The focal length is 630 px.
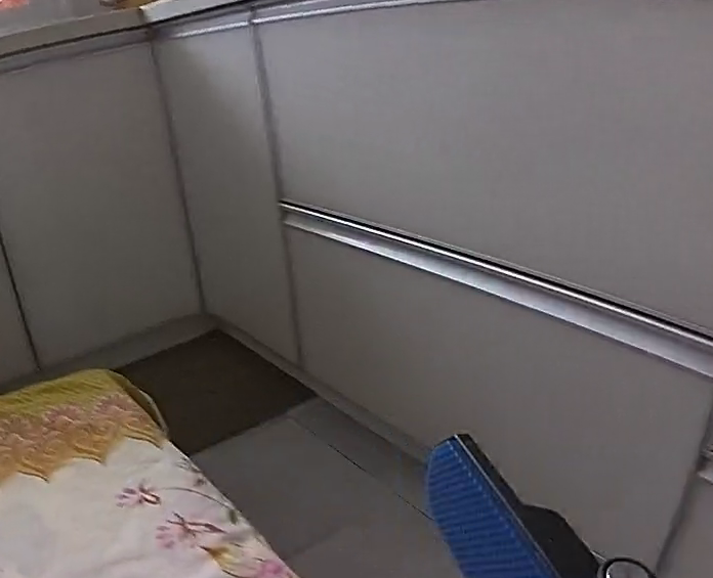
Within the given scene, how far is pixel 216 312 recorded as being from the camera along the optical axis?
4.593 feet

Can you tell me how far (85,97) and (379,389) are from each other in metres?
0.785

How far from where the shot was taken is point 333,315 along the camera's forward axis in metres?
1.024

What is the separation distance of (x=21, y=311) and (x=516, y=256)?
3.173 feet

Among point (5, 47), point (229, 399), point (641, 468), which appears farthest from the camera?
point (229, 399)

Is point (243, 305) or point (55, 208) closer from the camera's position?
point (55, 208)

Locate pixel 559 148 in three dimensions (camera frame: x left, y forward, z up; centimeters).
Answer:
(-20.8, 59.7, 13.3)

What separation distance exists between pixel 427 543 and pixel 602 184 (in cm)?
56.3

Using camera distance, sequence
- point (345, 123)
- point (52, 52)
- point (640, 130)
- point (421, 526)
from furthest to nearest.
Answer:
1. point (52, 52)
2. point (421, 526)
3. point (345, 123)
4. point (640, 130)

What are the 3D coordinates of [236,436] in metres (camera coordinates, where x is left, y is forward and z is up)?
(0.215, 1.134, -0.274)

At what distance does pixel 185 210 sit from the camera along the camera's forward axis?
4.382 ft

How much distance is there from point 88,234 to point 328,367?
0.563 m

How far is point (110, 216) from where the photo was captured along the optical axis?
122.6 cm

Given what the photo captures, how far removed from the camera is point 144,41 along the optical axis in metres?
1.168

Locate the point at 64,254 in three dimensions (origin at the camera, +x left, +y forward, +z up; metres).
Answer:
(0.586, 1.178, 0.070)

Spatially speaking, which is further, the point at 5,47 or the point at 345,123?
the point at 5,47

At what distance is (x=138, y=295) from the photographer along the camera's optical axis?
132.1 centimetres

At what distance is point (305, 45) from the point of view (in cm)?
83.6

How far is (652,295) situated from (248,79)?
70.2cm

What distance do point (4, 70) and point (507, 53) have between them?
913mm

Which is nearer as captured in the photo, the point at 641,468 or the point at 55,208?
the point at 641,468

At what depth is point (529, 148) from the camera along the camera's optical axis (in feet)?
2.053

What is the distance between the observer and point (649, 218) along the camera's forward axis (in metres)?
0.544
